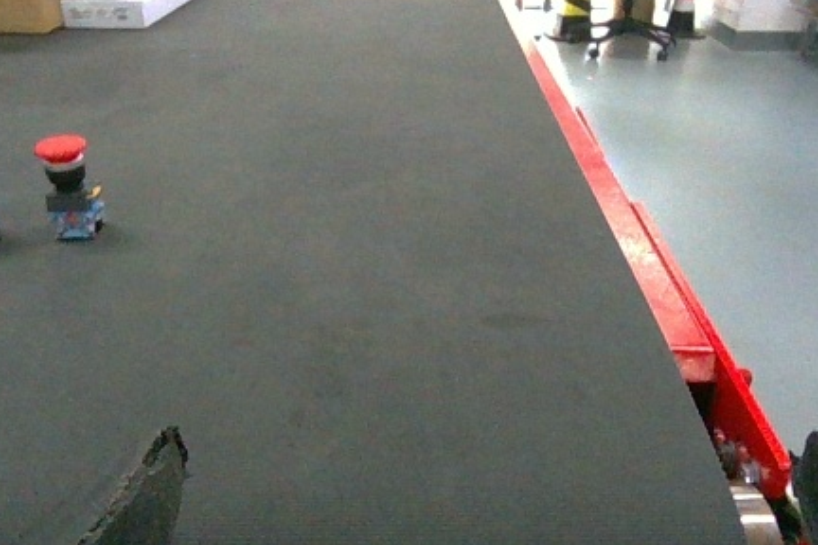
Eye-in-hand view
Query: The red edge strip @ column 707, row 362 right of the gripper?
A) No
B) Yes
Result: B) Yes
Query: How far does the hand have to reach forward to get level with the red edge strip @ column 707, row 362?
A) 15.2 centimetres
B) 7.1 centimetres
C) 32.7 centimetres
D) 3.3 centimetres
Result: C) 32.7 centimetres
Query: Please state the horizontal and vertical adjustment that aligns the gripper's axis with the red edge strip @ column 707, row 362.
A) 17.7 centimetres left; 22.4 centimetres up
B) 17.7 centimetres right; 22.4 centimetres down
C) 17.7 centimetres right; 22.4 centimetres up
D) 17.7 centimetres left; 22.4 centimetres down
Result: B) 17.7 centimetres right; 22.4 centimetres down
